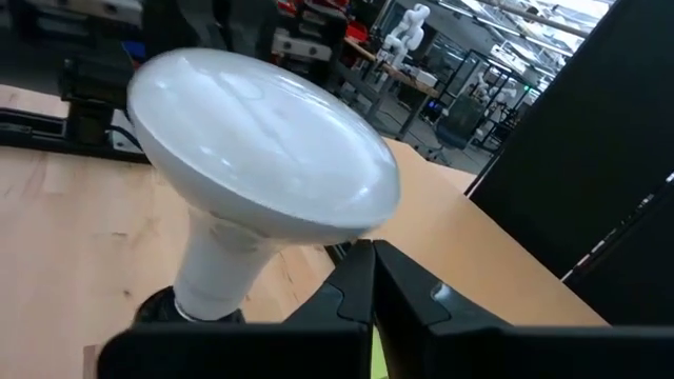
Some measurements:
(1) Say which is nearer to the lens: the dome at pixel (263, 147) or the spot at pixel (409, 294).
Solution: The spot at pixel (409, 294).
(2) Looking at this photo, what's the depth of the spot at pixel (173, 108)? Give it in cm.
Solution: 9.7 cm.
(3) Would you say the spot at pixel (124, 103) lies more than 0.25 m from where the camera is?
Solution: Yes.
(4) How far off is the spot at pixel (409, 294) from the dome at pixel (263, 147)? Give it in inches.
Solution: 2.3 in.
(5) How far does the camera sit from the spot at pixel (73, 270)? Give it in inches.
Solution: 14.4 in.
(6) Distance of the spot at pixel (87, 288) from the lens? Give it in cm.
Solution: 35.6 cm.
